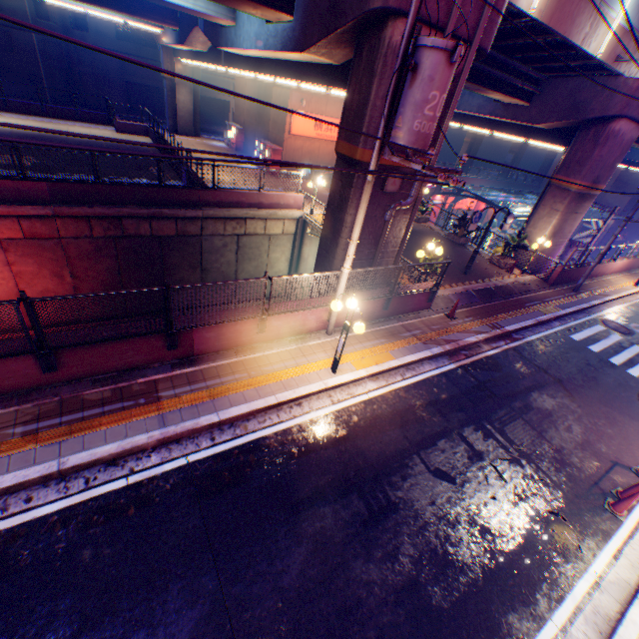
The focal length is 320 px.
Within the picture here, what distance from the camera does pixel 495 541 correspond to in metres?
6.16

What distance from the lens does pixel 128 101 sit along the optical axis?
37375 mm

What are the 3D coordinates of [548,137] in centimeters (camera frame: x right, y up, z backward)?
(1262, 1003, -1759)

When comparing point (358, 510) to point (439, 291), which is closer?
point (358, 510)

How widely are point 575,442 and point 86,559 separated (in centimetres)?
1118

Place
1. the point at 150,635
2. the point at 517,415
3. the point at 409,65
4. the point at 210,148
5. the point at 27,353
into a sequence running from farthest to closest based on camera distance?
the point at 210,148 > the point at 517,415 > the point at 27,353 > the point at 409,65 > the point at 150,635

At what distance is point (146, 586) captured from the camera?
184 inches

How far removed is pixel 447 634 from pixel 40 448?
745 centimetres

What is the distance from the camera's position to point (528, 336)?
13.1 m

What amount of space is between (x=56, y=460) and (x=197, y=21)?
2268 centimetres

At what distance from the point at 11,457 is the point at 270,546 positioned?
4.71 metres

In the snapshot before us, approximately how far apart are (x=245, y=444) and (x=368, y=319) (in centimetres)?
611

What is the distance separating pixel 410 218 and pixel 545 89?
41.7 feet

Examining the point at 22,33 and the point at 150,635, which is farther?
the point at 22,33

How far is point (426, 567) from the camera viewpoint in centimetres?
557

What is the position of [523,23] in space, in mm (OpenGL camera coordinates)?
(6765, 9809, -10586)

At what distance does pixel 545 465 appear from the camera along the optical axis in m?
7.88

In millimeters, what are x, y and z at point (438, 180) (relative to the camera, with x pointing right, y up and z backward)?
(2140, 2498, -5730)

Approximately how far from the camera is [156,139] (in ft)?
84.6

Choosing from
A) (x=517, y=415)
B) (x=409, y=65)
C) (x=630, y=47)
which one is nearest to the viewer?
(x=409, y=65)

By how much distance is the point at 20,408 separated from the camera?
625cm

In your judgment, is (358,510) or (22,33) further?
(22,33)

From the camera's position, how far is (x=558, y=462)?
803cm
